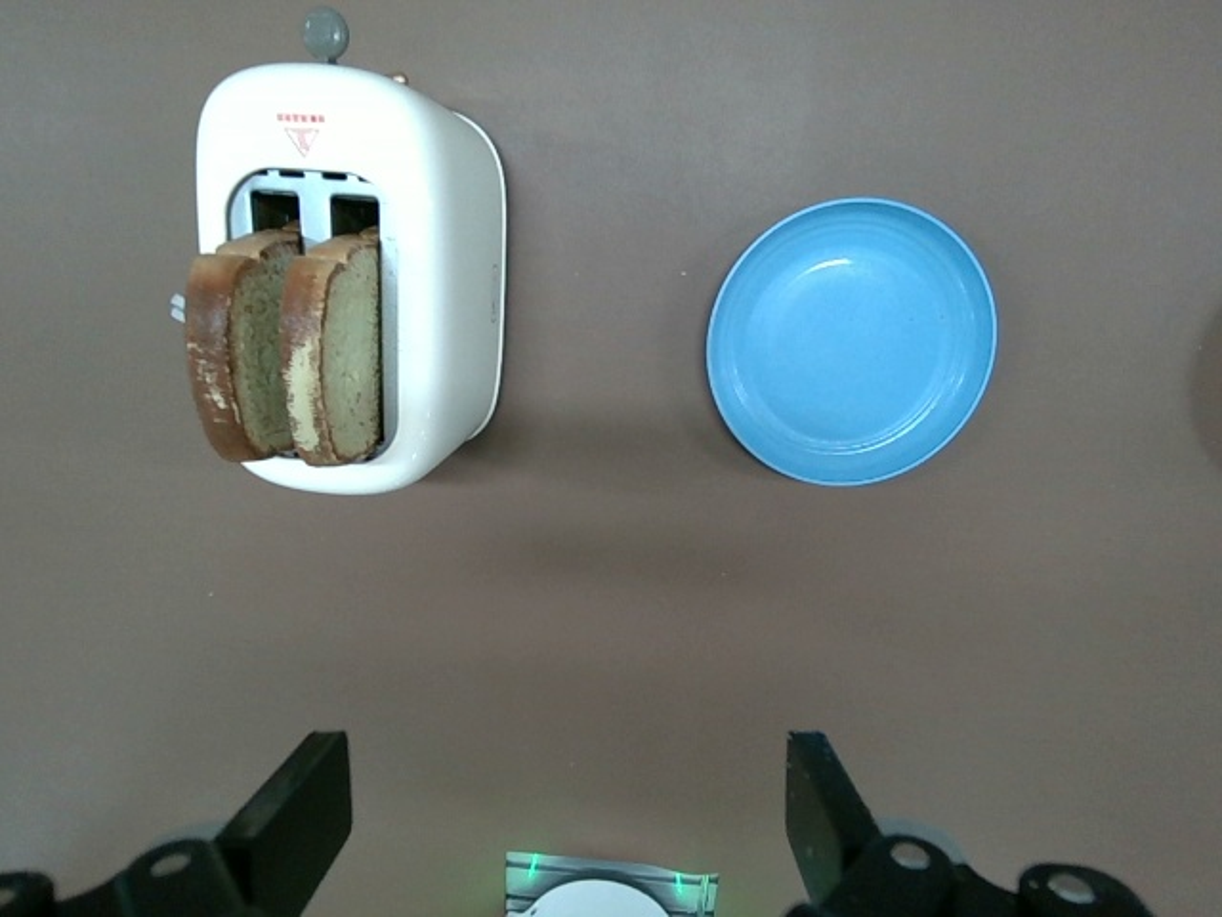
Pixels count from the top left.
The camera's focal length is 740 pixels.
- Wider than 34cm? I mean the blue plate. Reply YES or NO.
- NO
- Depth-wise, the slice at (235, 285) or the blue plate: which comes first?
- the slice
